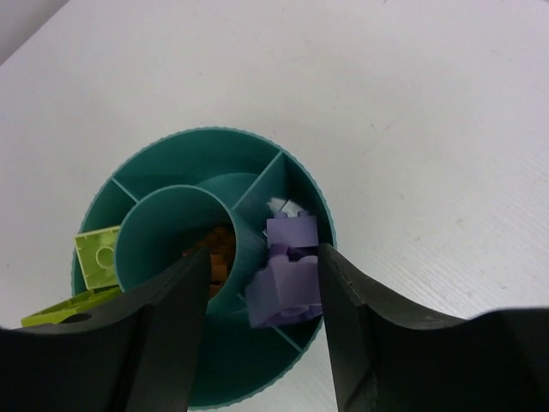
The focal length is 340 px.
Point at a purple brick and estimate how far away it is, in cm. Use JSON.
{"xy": [294, 232], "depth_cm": 18.1}
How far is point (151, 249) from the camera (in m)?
0.180
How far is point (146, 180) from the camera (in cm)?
20.8
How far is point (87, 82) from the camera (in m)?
0.340
